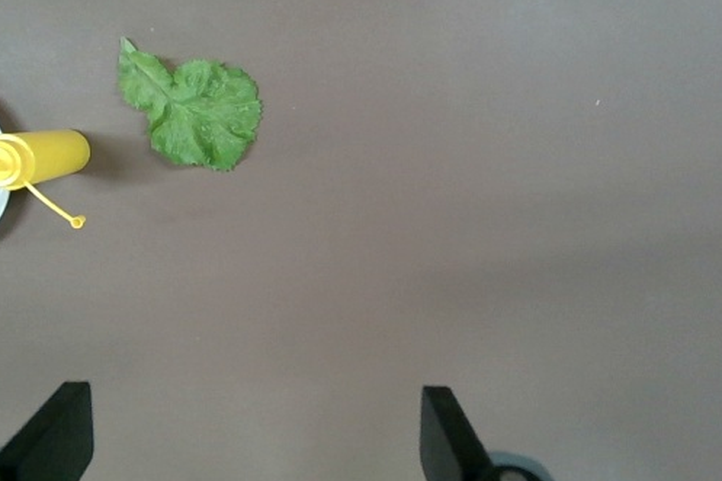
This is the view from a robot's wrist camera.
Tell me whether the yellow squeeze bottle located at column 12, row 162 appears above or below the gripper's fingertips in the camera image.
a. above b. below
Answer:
a.
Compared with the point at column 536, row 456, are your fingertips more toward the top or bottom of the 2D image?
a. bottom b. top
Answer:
b.
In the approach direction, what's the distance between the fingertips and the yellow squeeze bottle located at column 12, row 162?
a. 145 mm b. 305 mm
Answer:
b.
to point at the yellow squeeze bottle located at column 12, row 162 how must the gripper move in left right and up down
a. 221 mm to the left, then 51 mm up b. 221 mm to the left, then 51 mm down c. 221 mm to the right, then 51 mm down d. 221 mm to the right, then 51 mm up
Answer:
a.
